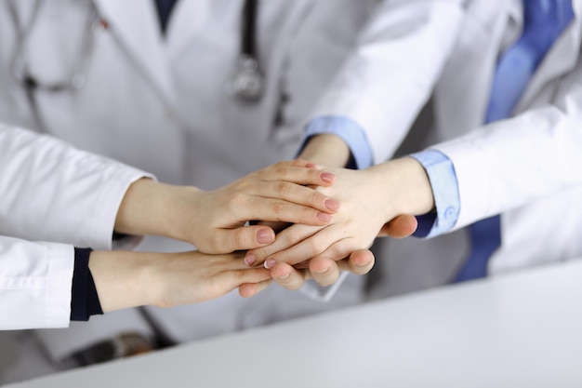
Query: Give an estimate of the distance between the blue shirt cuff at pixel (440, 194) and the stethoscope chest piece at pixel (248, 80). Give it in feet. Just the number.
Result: 1.3
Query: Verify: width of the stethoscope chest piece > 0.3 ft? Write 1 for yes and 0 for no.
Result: 0
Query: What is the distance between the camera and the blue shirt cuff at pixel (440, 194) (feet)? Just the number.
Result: 3.6
